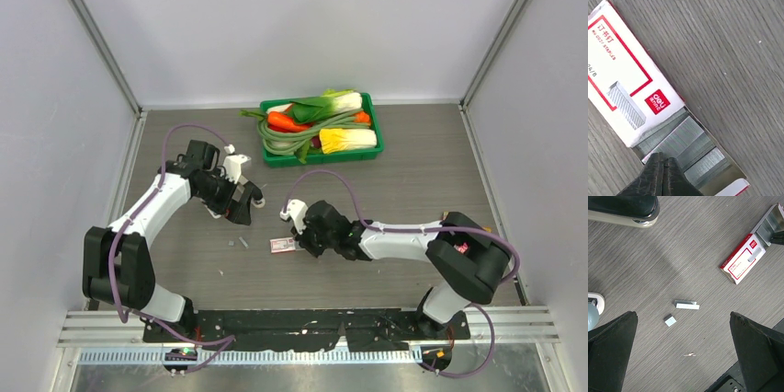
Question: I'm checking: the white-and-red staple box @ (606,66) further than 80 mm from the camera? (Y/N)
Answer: Y

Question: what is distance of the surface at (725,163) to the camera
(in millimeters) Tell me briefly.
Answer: 153 mm, roughly.

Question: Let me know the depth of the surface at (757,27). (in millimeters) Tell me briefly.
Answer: About 162 mm.

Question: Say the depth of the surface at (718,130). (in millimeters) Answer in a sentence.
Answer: The camera is 160 mm from the surface at (718,130).

